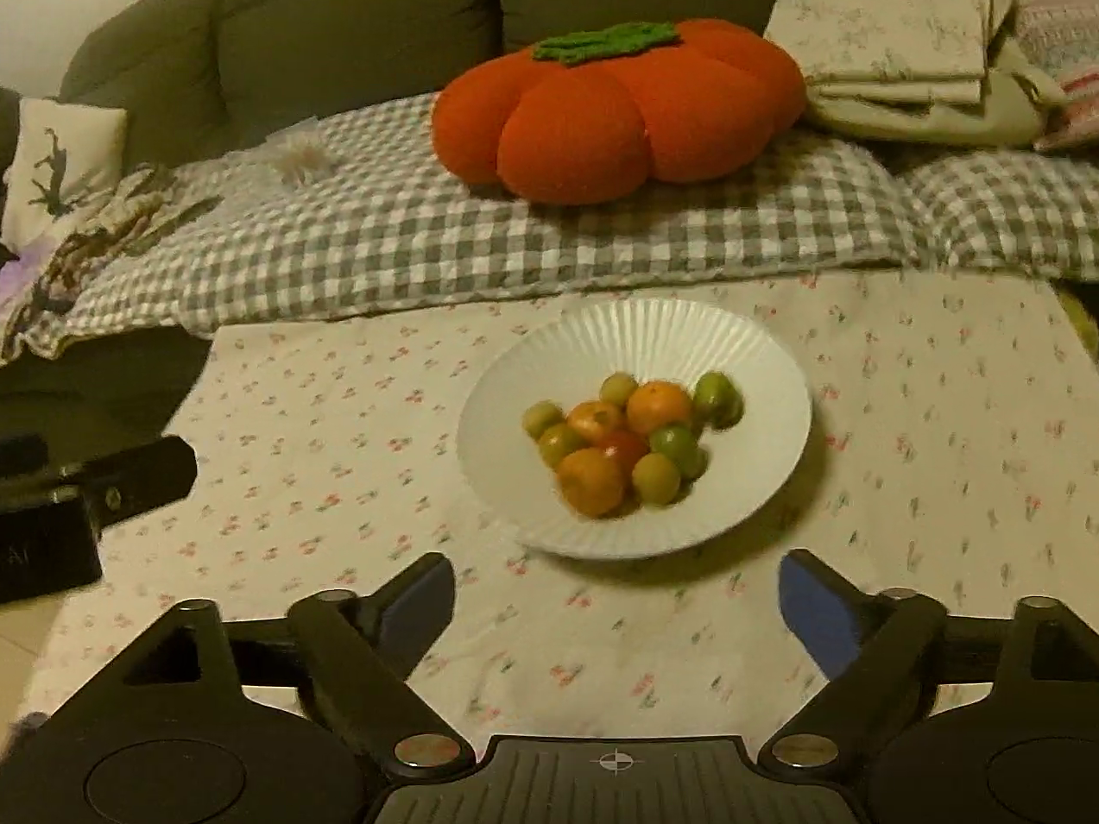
Express, in the camera's frame, the shift needed to bring the orange pumpkin-shaped cushion located at (x=581, y=116) to the location of the green fruit located at (x=658, y=474): left/right, up/down, forward/back. Use cm.

5.2 to the right, 27.1 down, 13.8 back

Answer up or down. In the frame, which way is the orange pumpkin-shaped cushion located at (x=581, y=116) from the white ribbed plate located at (x=653, y=338)?

up

Is the white ribbed plate located at (x=653, y=338) narrow enough for the jaws at an opening of 10 cm?

No

